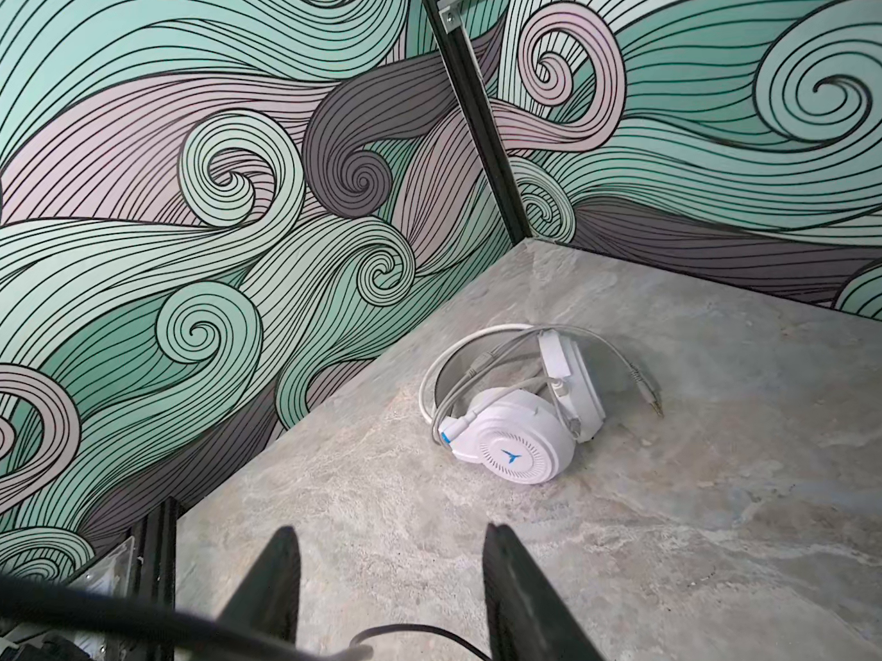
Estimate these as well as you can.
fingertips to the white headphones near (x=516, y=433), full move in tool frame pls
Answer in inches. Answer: You'd move 4.4 in to the right, 7.0 in down and 8.8 in forward.
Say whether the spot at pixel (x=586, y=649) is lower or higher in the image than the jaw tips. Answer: The spot at pixel (x=586, y=649) is lower in the image.
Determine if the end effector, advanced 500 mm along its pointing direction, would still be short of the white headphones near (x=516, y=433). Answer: no
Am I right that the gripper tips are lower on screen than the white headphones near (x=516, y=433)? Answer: Yes.
